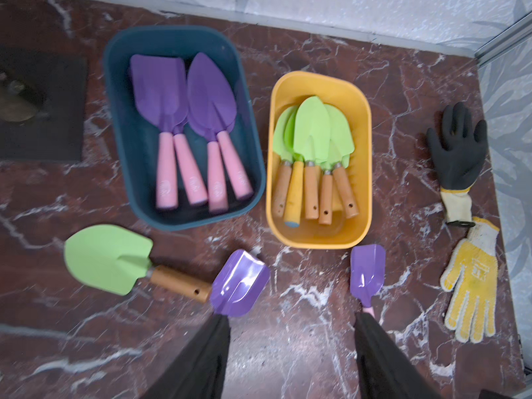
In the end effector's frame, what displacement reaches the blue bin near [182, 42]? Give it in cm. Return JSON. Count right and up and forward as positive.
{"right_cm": -15.1, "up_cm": 13.0, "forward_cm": 30.8}
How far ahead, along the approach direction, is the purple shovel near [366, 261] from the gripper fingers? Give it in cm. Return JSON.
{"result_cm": 24.0}
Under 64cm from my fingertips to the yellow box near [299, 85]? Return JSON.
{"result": true}
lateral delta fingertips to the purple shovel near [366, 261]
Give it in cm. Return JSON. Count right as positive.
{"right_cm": 13.2}
